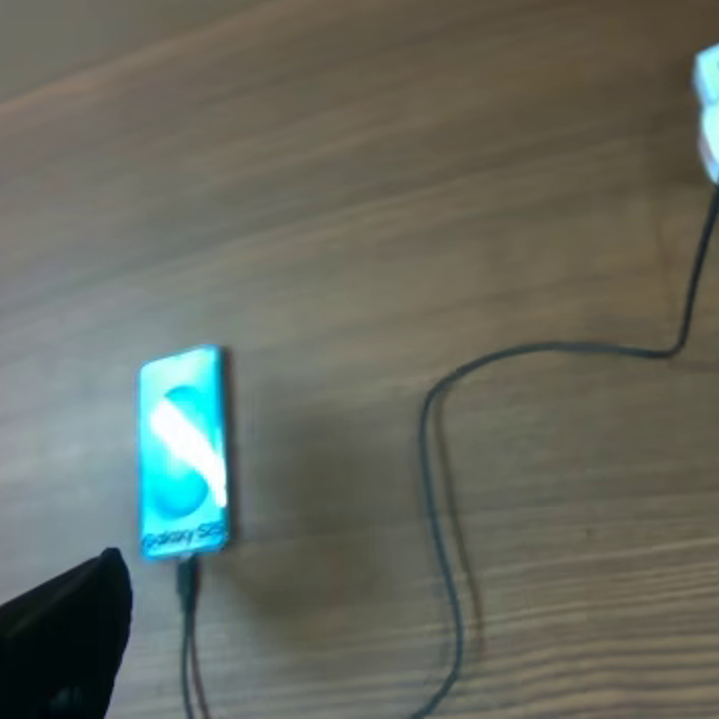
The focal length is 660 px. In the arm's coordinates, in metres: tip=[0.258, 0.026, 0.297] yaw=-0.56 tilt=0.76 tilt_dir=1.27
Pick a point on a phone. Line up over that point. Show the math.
Phone: pixel (182, 379)
Going straight down, the gripper lands at: (577, 566)
Offset right in the picture ≈ -0.280 m
Offset up in the picture ≈ 0.127 m
Picture right, in the arm's axes = (cos(yaw), sin(yaw)) = (cos(-0.56), sin(-0.56)) = (0.847, -0.531)
Picture up, in the arm's axes = (-sin(yaw), cos(yaw)) = (0.531, 0.847)
Move = offset right · picture right + offset up · picture up = -0.280 · (0.847, -0.531) + 0.127 · (0.531, 0.847) = (-0.170, 0.256) m
New position = tip + move = (0.258, 0.026) + (-0.170, 0.256) = (0.088, 0.282) m
Distance to move = √((-0.170)² + 0.256²) = 0.307 m
Already lined up (within 0.02 m)? 0.307 ≥ 0.02, so no
